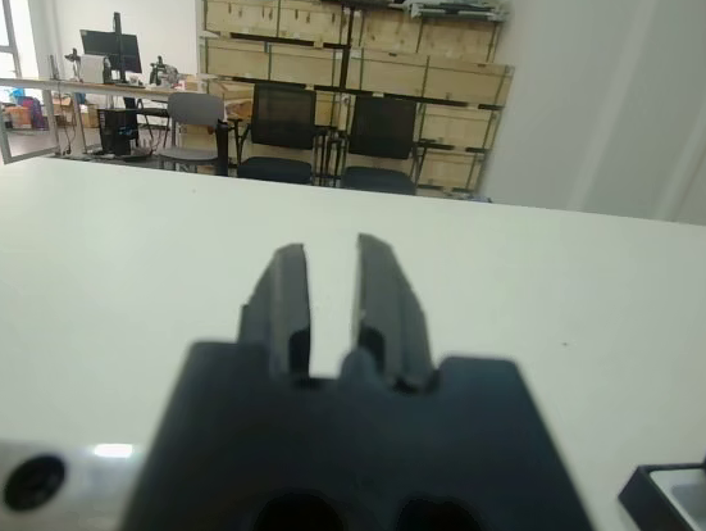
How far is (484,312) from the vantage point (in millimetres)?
320

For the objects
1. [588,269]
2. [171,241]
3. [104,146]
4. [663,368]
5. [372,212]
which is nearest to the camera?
[663,368]

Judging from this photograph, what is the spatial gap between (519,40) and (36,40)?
393.0 centimetres

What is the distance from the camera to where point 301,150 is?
2.612 metres

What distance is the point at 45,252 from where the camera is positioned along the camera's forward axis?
318mm

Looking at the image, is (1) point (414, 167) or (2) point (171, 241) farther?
(1) point (414, 167)

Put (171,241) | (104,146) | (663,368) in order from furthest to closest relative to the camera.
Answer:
(104,146)
(171,241)
(663,368)

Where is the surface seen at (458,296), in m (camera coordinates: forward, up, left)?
(0.339, -0.028, -0.092)

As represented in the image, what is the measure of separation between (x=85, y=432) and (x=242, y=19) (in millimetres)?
2936

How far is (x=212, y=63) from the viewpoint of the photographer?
2573 millimetres

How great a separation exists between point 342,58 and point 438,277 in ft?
8.574

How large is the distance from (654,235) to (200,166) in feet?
7.331

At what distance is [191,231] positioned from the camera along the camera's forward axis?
0.403 m

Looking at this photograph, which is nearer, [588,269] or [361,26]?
[588,269]

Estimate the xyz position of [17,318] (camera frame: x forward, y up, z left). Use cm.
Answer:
(23.1, -3.5, 21.9)

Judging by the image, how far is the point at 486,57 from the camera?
2.683 meters

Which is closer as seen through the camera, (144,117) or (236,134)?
(236,134)

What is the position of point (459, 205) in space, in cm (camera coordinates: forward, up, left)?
(64.5, 9.9, -17.6)

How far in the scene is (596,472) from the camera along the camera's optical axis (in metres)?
0.184

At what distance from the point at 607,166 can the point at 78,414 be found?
257.7 cm

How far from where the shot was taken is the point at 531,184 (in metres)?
2.527

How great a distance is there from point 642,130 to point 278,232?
7.836 feet

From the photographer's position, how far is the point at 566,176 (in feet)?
7.669
